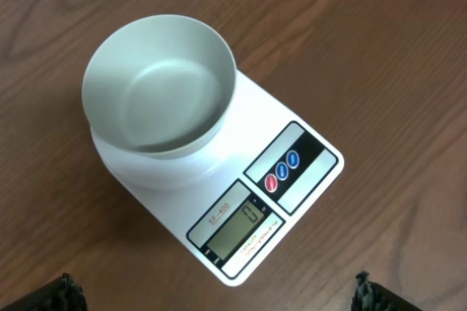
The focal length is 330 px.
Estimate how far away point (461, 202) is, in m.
0.285
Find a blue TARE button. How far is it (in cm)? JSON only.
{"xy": [292, 156], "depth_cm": 29.2}
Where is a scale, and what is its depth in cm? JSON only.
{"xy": [229, 194], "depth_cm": 28.6}
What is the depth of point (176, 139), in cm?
28.2
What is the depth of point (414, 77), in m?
0.320
